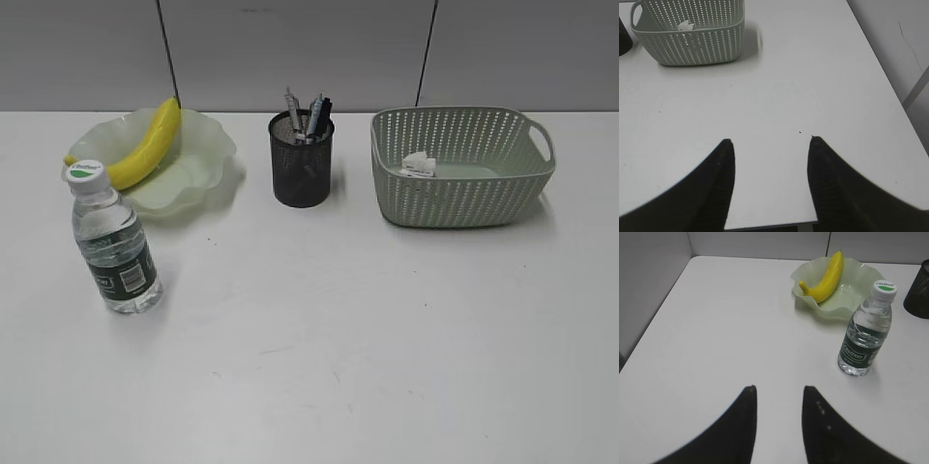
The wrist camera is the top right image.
### Relative to where the hand is now, is the basket at x=691, y=43 left or right? Answer in JSON.
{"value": "left"}

### How much more forward travel do the fingers need to be level with the basket at x=691, y=43, in millimeters? Roughly is fine. Answer in JSON.
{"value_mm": 342}

